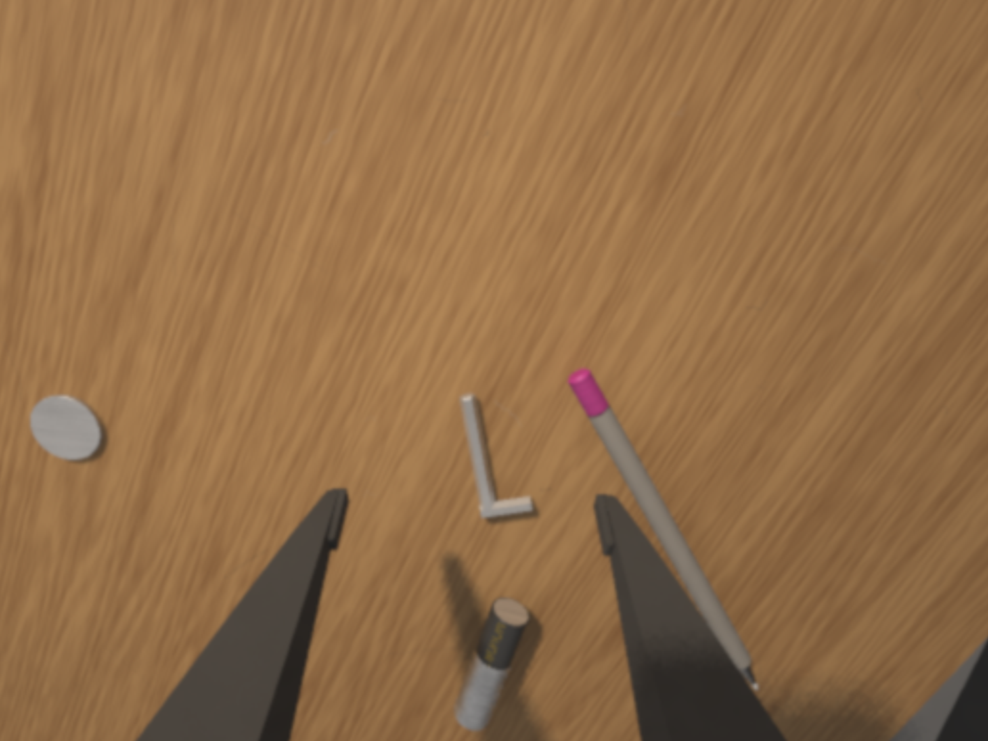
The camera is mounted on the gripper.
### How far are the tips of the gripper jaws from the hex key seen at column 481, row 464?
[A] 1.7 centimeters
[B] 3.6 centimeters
B

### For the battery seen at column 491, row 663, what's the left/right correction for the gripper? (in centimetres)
Right by 0.7 centimeters.

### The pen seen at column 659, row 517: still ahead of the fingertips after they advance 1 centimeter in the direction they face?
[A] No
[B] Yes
B

